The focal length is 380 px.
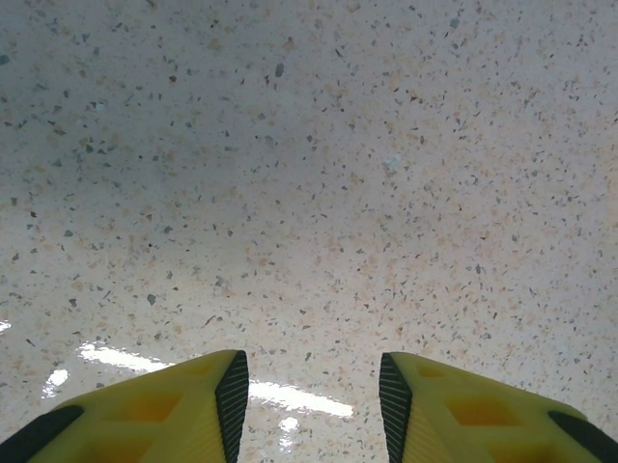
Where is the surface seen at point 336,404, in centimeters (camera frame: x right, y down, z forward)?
(1.3, 8.4, 18.0)

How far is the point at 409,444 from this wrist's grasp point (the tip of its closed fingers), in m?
0.030

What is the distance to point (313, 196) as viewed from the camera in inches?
6.40

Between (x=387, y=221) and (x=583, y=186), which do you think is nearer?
(x=387, y=221)

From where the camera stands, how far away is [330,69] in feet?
0.515

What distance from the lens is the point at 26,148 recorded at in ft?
0.430

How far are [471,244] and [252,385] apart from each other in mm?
126

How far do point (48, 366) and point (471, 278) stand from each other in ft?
0.630

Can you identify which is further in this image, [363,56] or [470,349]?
[470,349]

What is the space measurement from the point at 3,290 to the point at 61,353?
3.1cm

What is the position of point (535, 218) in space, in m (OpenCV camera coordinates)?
(0.120, -0.007, 0.198)

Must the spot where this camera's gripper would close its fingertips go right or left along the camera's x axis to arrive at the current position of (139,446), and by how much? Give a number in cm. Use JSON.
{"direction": "left", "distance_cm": 2.7}

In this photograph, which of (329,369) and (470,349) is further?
(470,349)

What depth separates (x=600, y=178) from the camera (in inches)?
8.15

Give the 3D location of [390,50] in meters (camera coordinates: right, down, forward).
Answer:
(0.036, -0.079, 0.163)

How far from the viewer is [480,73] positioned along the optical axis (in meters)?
0.177

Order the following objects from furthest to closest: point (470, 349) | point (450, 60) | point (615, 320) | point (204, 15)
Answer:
point (615, 320) > point (470, 349) > point (450, 60) > point (204, 15)

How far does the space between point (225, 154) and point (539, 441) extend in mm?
132

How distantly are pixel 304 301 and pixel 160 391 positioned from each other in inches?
4.04

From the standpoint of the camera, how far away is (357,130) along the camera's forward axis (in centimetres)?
16.4

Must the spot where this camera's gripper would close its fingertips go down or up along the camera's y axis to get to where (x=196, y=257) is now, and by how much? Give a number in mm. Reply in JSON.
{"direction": "up", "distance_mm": 24}

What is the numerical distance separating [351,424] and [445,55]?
0.181 m

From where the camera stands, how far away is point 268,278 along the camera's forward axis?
16.2 cm

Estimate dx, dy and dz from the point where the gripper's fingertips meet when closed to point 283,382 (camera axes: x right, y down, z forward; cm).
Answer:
(-1.3, 3.5, 7.8)

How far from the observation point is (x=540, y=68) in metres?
0.186

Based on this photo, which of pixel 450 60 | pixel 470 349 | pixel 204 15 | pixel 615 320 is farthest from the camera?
pixel 615 320

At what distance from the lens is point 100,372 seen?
0.149m
